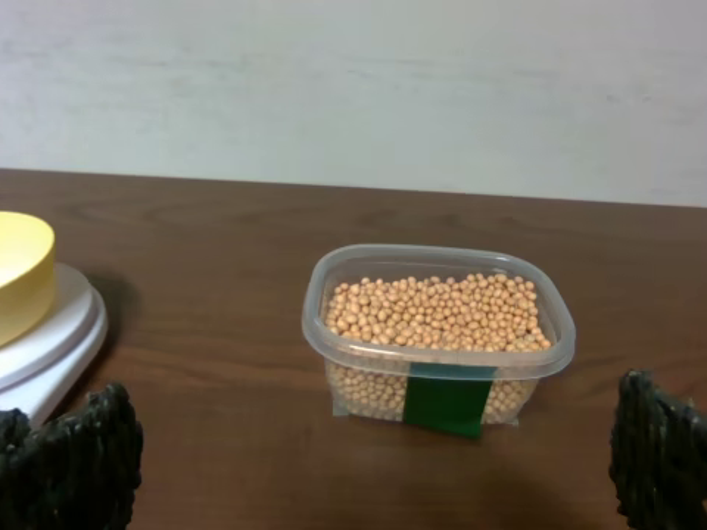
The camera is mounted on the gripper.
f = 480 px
- Which one is deeper in the image, the spot at (254, 333) or the spot at (264, 195)?
- The spot at (264, 195)
- What's the distance from my viewpoint to the spot at (9, 96)? In metres, please.
- 0.575 m
- How far from the camera would you say the spot at (302, 358) is? In metres, please.
- 0.350 m
- Please verify whether the lens is less than 0.4 m from the spot at (324, 109). Reply YES or NO.
- NO
- The spot at (58, 501) or the spot at (142, 24): which one is nearer the camera?
- The spot at (58, 501)
